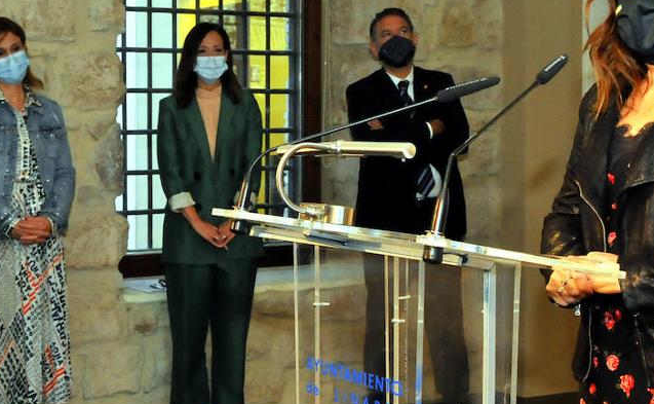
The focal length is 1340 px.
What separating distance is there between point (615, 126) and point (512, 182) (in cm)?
411

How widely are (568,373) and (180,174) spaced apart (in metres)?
2.29

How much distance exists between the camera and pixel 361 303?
256 cm

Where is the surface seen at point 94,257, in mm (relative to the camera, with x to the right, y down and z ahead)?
(-936, 224, 5425)

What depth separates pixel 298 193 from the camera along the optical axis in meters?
6.44

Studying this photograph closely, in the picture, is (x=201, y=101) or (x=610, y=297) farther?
(x=201, y=101)

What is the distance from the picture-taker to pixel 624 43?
2.30 meters

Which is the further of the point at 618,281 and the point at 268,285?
the point at 268,285

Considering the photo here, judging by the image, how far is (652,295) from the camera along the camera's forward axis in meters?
2.12

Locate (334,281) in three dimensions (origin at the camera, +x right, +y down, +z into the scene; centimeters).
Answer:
(1, 15, 256)

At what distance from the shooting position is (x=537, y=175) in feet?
20.9

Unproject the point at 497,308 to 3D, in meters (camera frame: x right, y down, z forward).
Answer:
(0.30, 0.18, 2.30)

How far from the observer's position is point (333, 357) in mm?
2616

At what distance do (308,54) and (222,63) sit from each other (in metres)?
1.09

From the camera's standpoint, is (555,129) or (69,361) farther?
(555,129)

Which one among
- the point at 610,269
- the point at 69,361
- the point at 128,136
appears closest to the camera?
the point at 610,269

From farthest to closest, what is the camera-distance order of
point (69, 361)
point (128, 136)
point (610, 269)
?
point (128, 136)
point (69, 361)
point (610, 269)

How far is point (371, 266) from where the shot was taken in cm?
249

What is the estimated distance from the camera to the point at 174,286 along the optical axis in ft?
17.7

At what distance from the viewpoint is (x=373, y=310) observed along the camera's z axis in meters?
2.51

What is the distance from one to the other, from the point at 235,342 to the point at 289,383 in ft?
1.77

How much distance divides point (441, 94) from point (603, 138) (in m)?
0.32

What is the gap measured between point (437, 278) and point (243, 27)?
13.3ft
